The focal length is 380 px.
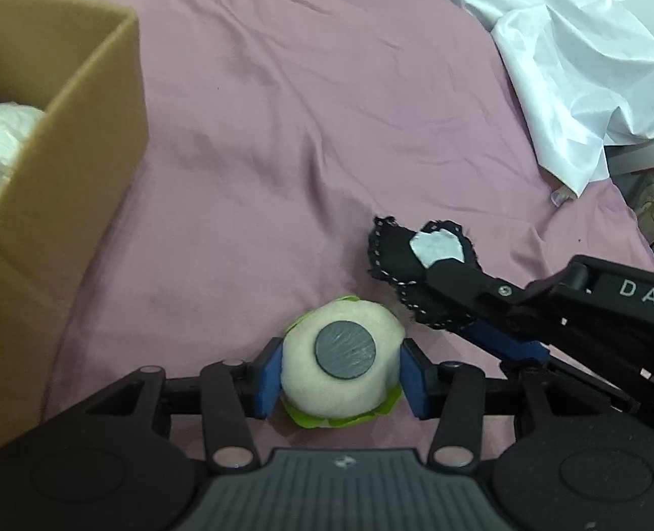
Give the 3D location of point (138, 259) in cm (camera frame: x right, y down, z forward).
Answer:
(-8.5, -0.2, 15.5)

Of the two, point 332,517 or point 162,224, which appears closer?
point 332,517

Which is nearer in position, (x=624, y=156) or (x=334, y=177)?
(x=334, y=177)

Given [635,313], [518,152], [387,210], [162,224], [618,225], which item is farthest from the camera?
[618,225]

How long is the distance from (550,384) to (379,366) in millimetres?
63

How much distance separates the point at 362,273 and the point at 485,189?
135 millimetres

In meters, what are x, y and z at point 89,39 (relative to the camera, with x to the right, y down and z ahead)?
(-0.087, -0.080, 0.097)

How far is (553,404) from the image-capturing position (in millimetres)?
80

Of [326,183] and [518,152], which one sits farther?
[518,152]

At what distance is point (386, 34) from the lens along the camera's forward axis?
28.4 centimetres

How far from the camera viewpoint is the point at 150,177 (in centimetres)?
16.9

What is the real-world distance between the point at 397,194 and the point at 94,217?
0.165 meters

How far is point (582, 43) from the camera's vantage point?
379 mm

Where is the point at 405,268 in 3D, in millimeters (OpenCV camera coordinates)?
(34, 1, 161)

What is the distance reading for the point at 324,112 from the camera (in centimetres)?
22.1

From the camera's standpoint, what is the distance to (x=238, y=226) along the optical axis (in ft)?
0.579

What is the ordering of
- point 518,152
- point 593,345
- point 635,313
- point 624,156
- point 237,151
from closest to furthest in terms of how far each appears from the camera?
point 635,313, point 593,345, point 237,151, point 518,152, point 624,156

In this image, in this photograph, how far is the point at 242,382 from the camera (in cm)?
10.3

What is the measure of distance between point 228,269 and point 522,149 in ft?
0.929

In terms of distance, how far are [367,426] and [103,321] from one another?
0.128 meters

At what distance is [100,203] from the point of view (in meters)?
0.124

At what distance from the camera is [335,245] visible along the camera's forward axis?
7.47 inches
